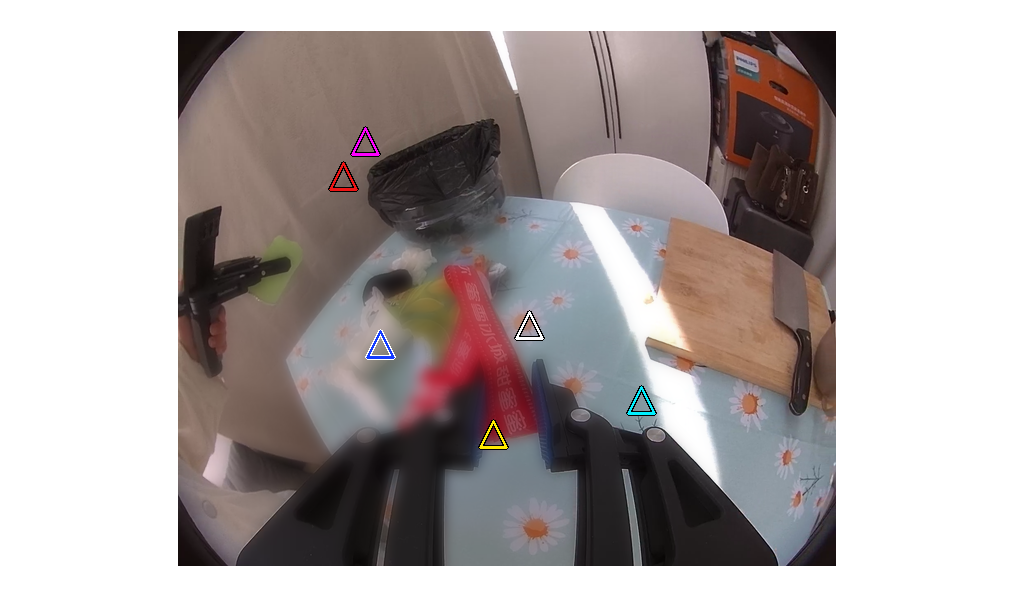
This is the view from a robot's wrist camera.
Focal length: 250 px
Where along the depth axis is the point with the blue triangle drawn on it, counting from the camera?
Approximately 28.7 centimeters

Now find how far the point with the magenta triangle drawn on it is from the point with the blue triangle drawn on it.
Approximately 68.1 centimeters

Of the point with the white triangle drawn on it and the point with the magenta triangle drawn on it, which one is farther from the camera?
The point with the magenta triangle drawn on it

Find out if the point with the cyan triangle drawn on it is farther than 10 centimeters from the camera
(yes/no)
Yes

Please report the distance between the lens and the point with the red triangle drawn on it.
Approximately 56.5 centimeters

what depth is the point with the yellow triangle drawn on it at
Approximately 10.5 centimeters

